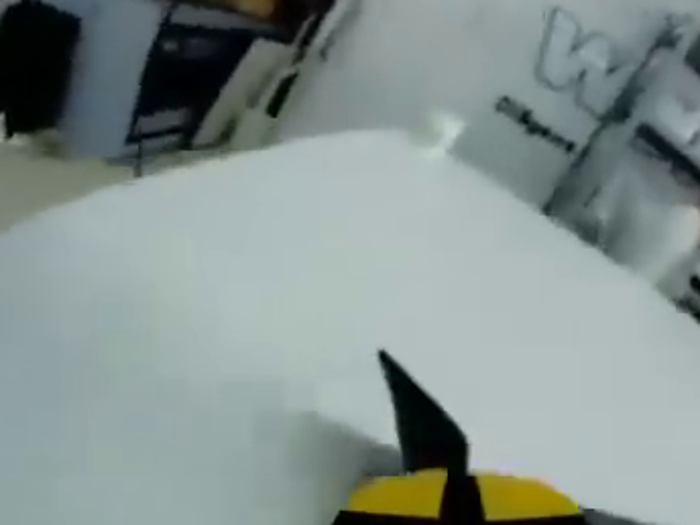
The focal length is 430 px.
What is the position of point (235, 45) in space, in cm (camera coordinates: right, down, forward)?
(-61.9, -104.4, 190.2)

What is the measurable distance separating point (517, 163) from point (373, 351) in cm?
242.3

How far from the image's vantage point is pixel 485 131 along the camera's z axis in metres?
2.38

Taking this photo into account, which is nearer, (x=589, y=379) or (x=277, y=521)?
(x=277, y=521)

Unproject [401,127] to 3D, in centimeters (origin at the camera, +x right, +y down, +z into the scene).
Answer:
(28.1, -79.8, 246.4)

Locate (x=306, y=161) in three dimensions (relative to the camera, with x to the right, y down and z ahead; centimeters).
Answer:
(-4.9, -10.6, 45.2)

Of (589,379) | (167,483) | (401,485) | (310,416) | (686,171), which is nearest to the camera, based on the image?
(401,485)

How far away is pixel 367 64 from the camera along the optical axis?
7.663 feet

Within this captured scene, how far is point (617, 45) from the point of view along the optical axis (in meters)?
1.95

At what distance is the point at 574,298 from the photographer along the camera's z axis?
48.6 centimetres

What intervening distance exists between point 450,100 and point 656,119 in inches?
46.33

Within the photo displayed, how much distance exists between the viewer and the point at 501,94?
2.28 m

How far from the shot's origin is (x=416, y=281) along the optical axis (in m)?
0.34

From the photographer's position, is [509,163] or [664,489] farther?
[509,163]

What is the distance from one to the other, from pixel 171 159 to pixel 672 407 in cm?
221.4

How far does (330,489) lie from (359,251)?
0.677ft

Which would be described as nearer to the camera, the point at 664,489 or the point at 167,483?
the point at 167,483

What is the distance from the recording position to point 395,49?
7.468 ft

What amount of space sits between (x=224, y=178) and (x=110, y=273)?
0.527ft

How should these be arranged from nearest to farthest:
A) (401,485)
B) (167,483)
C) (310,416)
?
(401,485) → (167,483) → (310,416)

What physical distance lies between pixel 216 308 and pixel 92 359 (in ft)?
0.25

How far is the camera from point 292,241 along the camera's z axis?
30.8cm

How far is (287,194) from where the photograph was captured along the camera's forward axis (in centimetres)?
36.7
